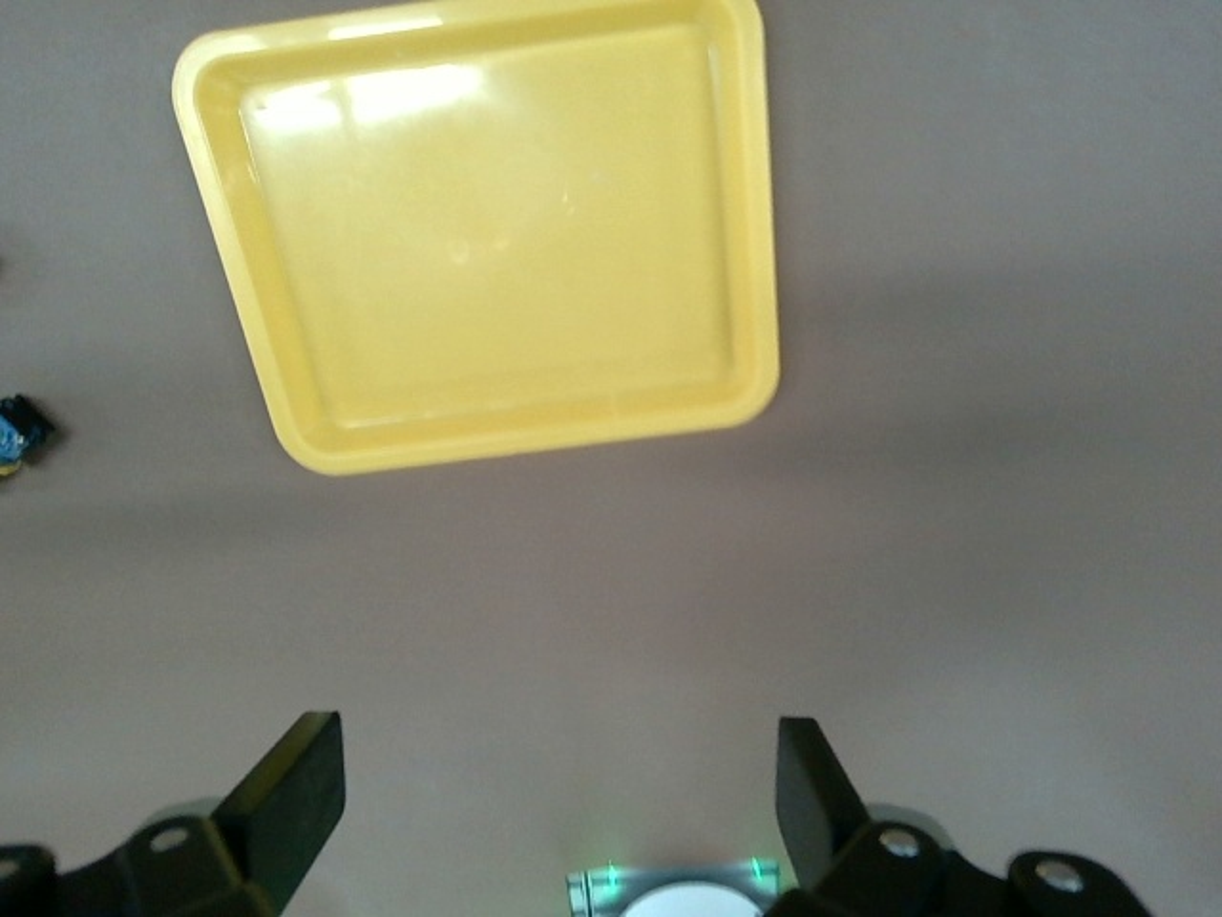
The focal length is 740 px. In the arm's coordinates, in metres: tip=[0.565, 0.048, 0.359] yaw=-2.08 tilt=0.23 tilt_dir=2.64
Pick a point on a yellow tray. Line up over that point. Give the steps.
Yellow tray: at (497, 228)
Spot straight below the gripper: (592, 367)
Offset right in the picture ≈ -0.057 m
Offset up in the picture ≈ 0.092 m
Picture right, in the arm's axes = (cos(yaw), sin(yaw)) = (cos(-2.08), sin(-2.08)) = (-0.487, -0.873)
Picture up, in the arm's axes = (-sin(yaw), cos(yaw)) = (0.873, -0.487)
Move = offset right × picture right + offset up × picture up = -0.057 × (-0.487, -0.873) + 0.092 × (0.873, -0.487) = (0.108, 0.005) m
Goal = tip + move = (0.565, 0.048) + (0.108, 0.005) = (0.673, 0.053) m
Length of the move = √(0.108² + 0.005²) = 0.108 m
Lined up to begin with (within 0.02 m)? 0.108 ≥ 0.02, so no
